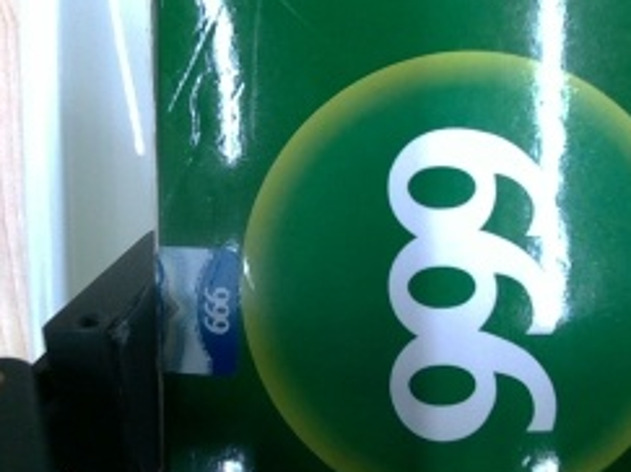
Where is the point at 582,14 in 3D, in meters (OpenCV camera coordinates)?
(0.032, -0.027, 0.063)

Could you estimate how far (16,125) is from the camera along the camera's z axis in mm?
246

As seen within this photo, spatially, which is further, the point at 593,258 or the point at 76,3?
the point at 76,3

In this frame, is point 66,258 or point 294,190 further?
point 66,258

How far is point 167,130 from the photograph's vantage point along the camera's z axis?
0.072 metres

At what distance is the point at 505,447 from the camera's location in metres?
0.069

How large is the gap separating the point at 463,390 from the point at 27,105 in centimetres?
23.3

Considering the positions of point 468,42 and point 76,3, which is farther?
point 76,3

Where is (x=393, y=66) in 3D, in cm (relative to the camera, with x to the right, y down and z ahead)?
(0.9, -2.0, 6.7)

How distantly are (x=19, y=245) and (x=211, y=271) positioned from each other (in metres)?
0.205

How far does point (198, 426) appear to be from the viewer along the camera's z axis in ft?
0.248

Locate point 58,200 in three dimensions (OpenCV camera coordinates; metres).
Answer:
(-0.104, -0.015, 0.247)

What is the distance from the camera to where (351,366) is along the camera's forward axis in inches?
2.80

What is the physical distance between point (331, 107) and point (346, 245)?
0.055 feet

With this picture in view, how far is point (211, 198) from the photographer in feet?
0.236

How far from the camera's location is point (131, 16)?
24.2 cm

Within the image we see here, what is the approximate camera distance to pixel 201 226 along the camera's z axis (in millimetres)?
73

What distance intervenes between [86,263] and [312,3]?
0.680 feet

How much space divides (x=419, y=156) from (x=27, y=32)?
0.230m

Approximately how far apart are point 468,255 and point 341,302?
17 millimetres

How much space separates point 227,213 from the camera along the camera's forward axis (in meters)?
0.072
